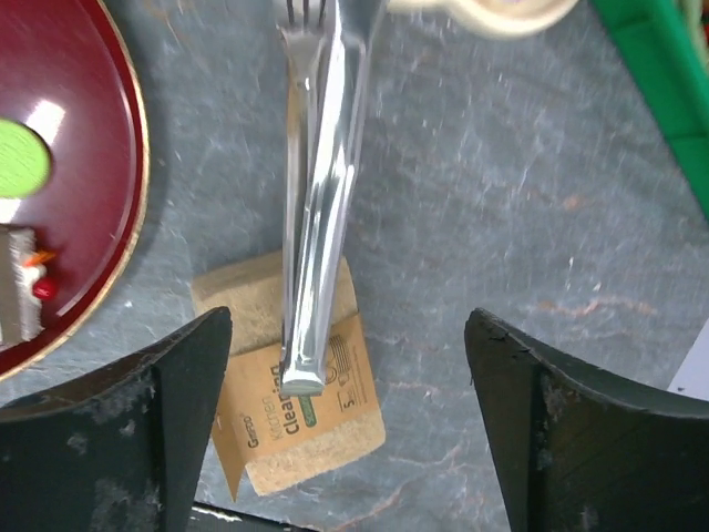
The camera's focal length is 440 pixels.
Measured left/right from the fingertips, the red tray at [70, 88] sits 16 cm to the left.
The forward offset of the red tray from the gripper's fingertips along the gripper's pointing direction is 16 cm.
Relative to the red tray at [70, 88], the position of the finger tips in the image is lower.
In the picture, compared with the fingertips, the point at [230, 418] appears lower.
